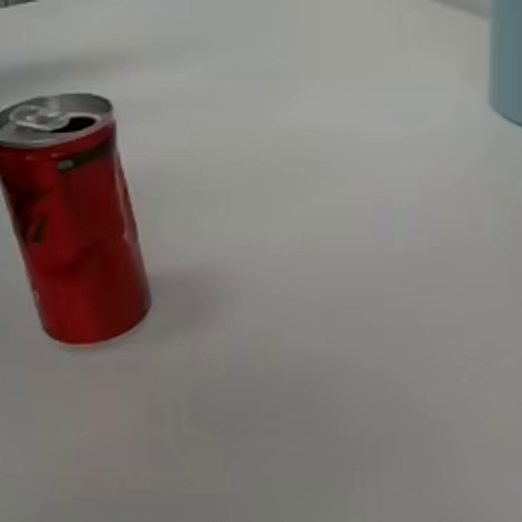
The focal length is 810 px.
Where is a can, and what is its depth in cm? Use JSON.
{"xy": [64, 190], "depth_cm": 31.7}
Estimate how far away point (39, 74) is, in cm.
70.9
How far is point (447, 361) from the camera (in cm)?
33.1
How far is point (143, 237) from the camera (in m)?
0.443
